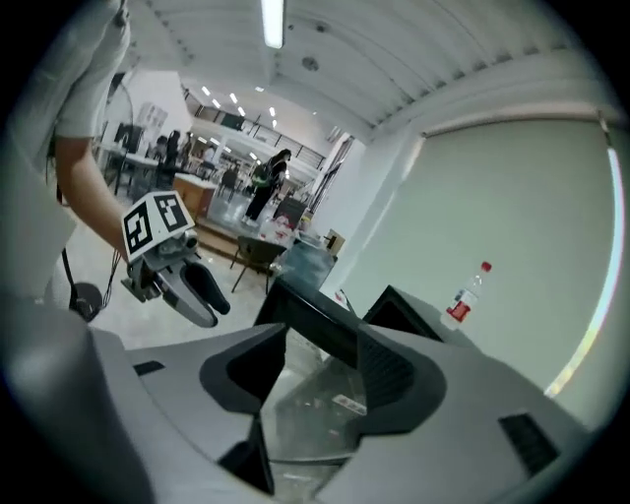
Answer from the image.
<question>How far back from the lens is the point at <360, 162>?</question>
<answer>around 2.21 metres</answer>
<question>Work out how far the point at <271, 267> is from the point at <360, 162>.</question>
<answer>around 2.22 metres</answer>
<question>From the camera's point of view, which is nearer: the point at <437, 266> or the point at <248, 258>?</question>
<answer>the point at <437, 266></answer>
